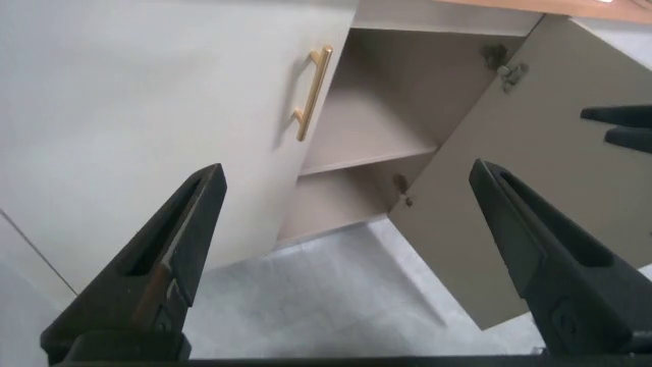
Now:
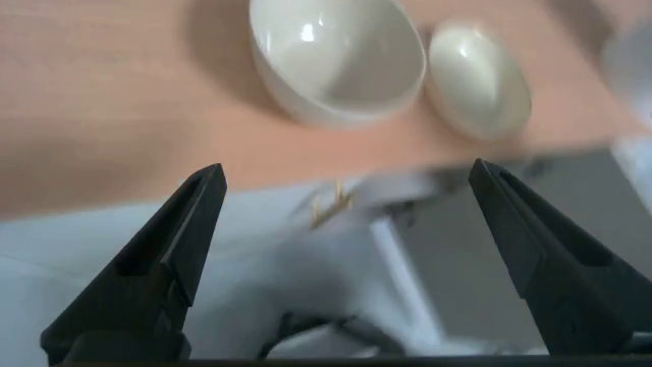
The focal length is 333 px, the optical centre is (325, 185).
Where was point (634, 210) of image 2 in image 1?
[610, 68]
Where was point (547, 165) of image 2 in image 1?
[517, 69]
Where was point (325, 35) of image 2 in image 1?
out of view
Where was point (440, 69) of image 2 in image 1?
out of view
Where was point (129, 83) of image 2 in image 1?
out of view
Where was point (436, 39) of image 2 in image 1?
out of view
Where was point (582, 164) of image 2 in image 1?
[547, 51]
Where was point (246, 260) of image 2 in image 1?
[242, 277]
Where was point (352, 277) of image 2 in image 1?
[363, 285]
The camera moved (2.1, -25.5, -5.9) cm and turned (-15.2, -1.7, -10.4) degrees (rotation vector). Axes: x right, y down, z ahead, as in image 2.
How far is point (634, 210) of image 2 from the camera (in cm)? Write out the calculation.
In image 1: (610, 68)
Lens distortion: small
Corrected for the turn = (610, 68) rotated by (15.2, 1.7, 10.4) degrees = (692, 18)
Disparity in y = 18 - 210 = -192 px
Pixels from centre = 18 - 185 = -167 px
Depth = (focal length × move down - pixels from centre × move ahead) / disparity = (333 × (-25.5) - (-167) × (-5.9)) / (-192) = (-8491.5 - 985.3) / (-192) = -9476.8 / (-192) = 49.4 cm
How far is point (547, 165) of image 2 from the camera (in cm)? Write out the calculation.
In image 1: (517, 69)
Lens distortion: small
Corrected for the turn = (517, 69) rotated by (15.2, 1.7, 10.4) degrees = (586, 0)
Disparity in y = 0 - 165 = -165 px
Pixels from centre = 0 - 185 = -185 px
Depth = (focal length × move down - pixels from centre × move ahead) / disparity = (333 × (-25.5) - (-185) × (-5.9)) / (-165) = (-8491.5 - 1091.5) / (-165) = -9583 / (-165) = 58.1 cm
